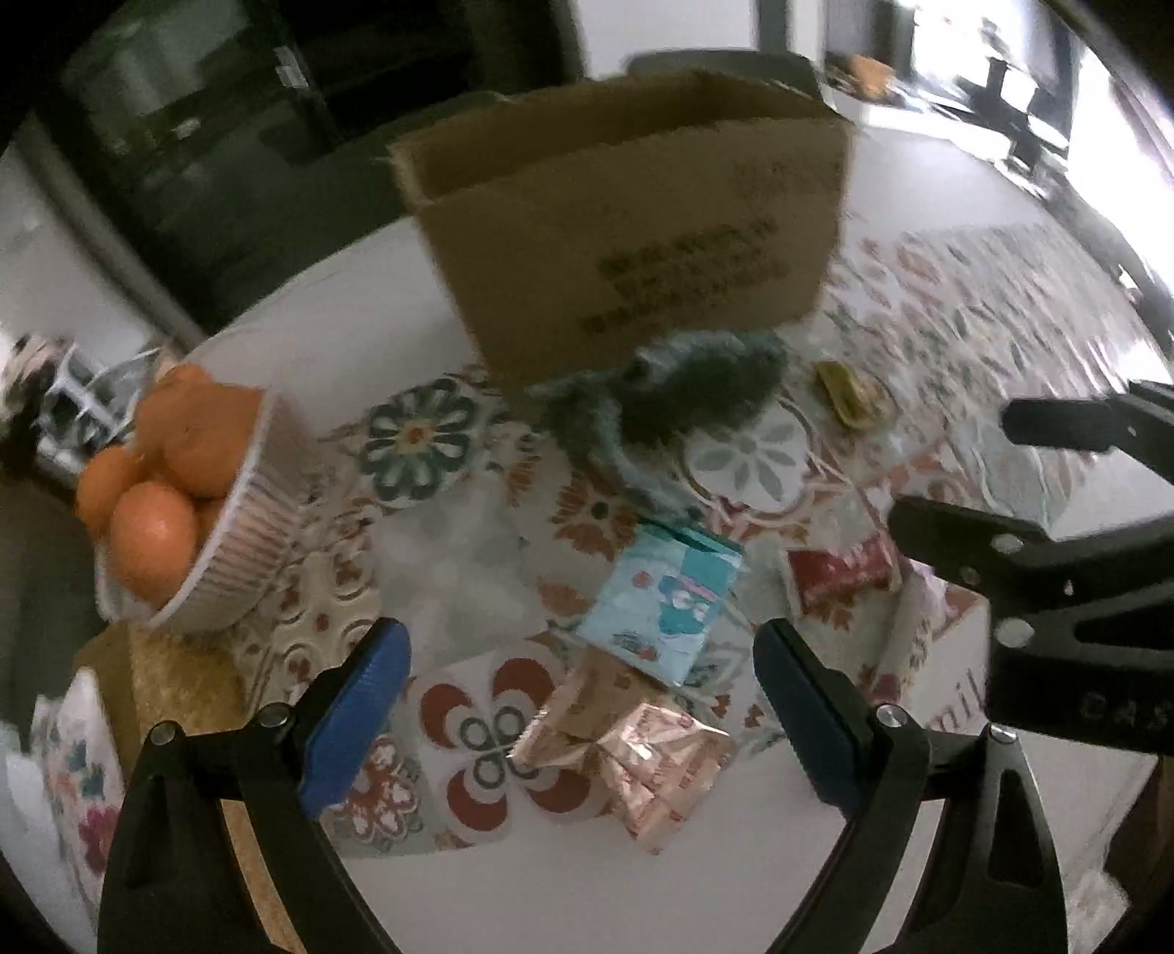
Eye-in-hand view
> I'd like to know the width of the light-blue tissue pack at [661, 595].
2.1 inches.
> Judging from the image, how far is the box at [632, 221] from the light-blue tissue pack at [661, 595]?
6.6 inches.
